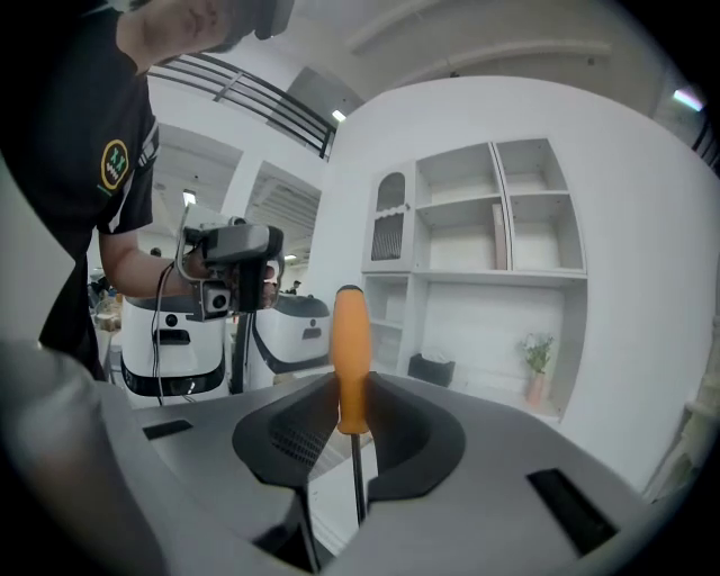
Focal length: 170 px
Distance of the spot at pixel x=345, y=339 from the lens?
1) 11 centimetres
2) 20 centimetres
1)
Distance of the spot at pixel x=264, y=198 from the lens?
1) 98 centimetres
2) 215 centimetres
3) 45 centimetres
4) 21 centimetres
2)
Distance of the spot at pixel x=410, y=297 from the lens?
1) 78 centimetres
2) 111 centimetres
1)
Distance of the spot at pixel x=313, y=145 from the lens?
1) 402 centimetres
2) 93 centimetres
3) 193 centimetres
3)
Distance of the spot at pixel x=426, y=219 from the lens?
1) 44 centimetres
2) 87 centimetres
2)
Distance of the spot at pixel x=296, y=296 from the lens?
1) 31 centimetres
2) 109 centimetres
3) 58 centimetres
2)
